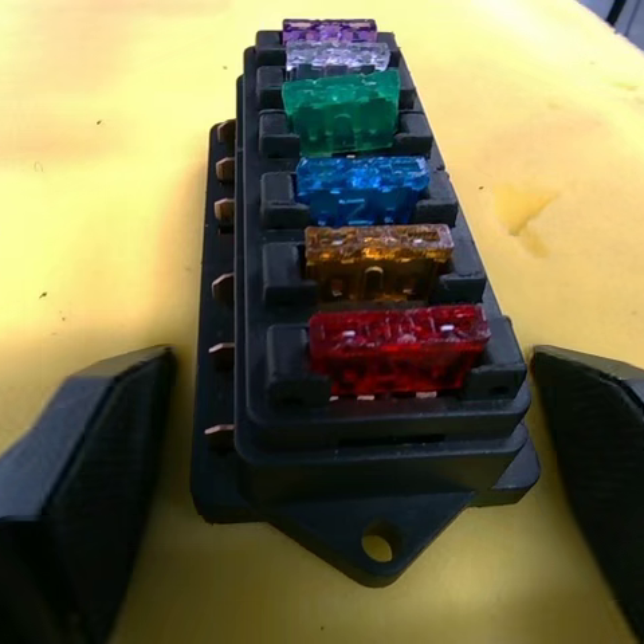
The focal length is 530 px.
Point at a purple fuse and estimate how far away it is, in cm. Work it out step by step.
Location: (294, 27)
Endpoints: (283, 30), (376, 30)
Size in pixels = 376 - 283 = 93 px
Real size: about 2.1 cm
Depth = focal length * real size / size in pixels = 530 * 2.1 / 93 = 12.0 cm
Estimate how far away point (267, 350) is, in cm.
7.1
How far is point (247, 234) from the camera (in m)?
0.093
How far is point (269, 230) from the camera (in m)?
0.093
